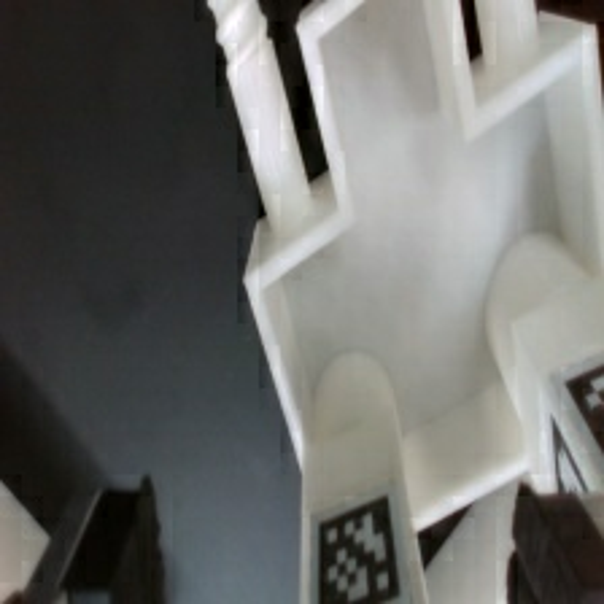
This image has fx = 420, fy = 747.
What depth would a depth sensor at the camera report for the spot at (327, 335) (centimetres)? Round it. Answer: 16 centimeters
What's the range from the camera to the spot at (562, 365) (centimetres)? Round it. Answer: 11 centimeters
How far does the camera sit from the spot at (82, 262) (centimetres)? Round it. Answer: 16 centimeters
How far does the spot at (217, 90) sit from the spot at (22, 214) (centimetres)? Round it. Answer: 8 centimeters
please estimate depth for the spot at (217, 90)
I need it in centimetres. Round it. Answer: 15 centimeters
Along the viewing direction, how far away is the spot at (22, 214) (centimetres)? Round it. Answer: 16 centimeters
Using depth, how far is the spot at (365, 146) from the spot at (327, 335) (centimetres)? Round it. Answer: 4 centimeters
